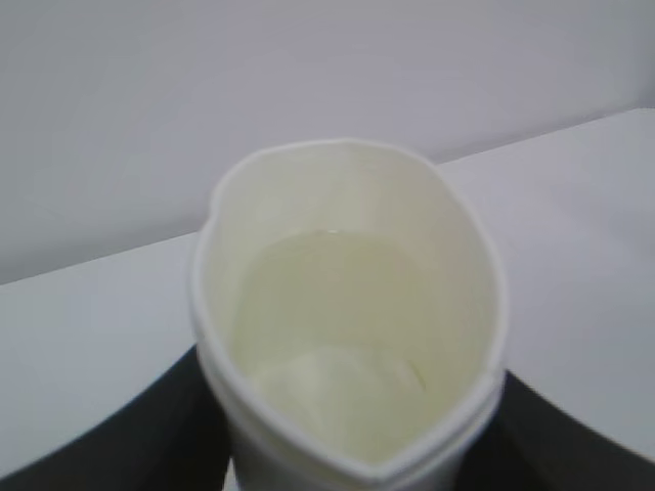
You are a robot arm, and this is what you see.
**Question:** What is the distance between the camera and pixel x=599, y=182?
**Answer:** 46.7 centimetres

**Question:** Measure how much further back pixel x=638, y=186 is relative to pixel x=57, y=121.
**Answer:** 14.0 centimetres

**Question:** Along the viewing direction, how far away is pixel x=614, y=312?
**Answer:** 31.3 centimetres

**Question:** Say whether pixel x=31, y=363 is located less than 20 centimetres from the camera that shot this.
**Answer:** no

